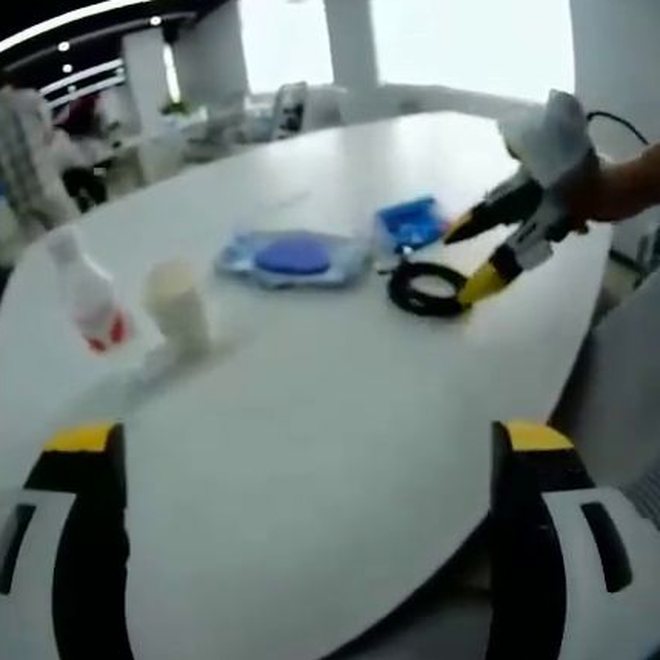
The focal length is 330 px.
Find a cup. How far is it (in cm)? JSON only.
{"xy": [173, 300], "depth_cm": 29.0}
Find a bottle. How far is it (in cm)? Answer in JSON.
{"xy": [97, 313], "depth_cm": 24.8}
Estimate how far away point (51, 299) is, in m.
0.48
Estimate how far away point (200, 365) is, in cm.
32.6
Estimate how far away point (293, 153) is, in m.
1.01
